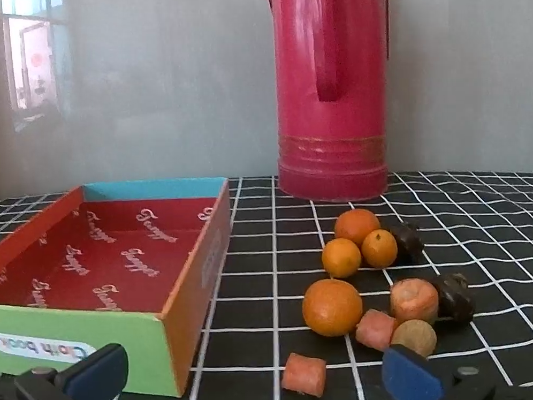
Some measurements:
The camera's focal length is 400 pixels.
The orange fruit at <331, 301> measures 3.8 cm across.
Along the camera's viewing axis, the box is 35.7 cm out.
